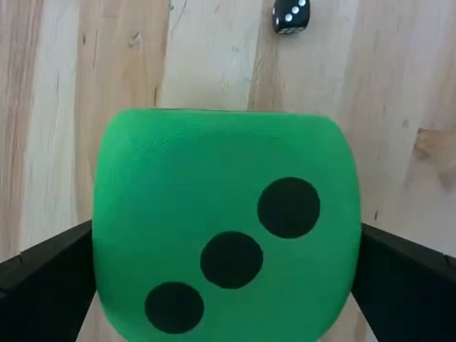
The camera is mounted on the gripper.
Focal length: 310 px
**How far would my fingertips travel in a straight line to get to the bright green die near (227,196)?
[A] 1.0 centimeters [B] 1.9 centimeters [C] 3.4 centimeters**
C

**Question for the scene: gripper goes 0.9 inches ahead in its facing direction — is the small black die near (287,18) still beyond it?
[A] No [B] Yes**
B

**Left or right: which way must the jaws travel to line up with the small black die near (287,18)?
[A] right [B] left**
A

